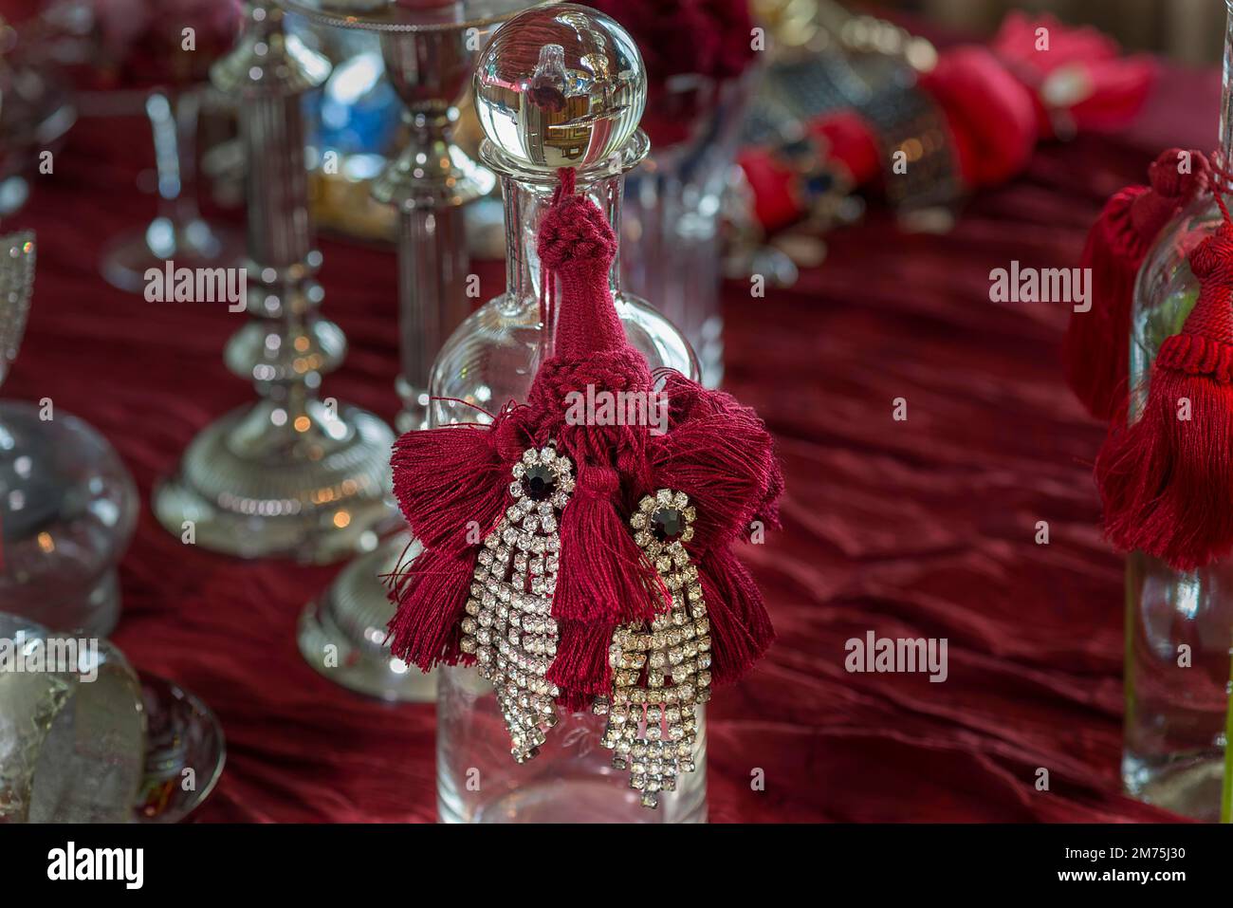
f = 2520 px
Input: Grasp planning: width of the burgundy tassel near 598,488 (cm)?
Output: About 11.7cm, judging by the image.
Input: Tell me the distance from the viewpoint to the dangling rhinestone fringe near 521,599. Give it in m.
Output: It's about 0.783m away.
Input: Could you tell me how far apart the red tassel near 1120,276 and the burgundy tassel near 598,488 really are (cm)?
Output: I get 22.8cm.
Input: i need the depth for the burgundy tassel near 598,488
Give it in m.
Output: That's 0.765m.
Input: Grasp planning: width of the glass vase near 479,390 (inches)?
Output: Approximately 3.6in.
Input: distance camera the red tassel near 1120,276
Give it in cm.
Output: Its depth is about 88.3cm.
